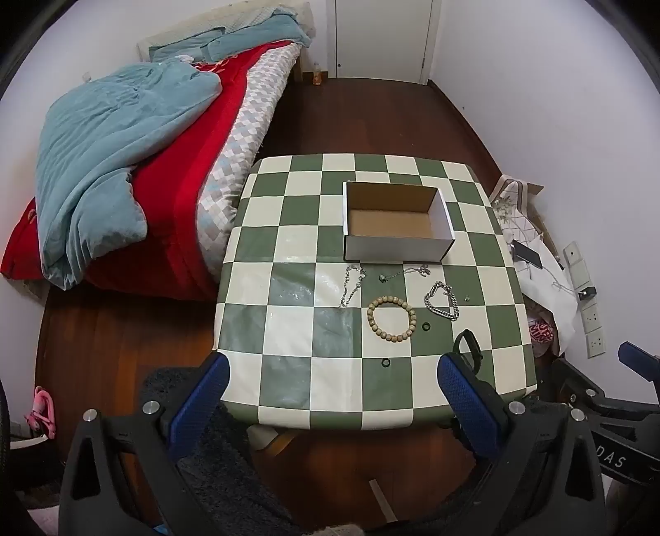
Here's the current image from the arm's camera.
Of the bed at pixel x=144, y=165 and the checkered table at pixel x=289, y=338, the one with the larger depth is the bed.
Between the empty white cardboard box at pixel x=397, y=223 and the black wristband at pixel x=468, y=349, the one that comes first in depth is the black wristband.
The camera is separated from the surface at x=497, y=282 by 41.6 centimeters.
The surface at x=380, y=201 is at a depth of 46.4 centimeters.
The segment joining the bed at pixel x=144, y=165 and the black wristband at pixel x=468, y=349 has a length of 87.1 centimeters.
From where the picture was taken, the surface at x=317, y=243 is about 45.4 centimeters away.
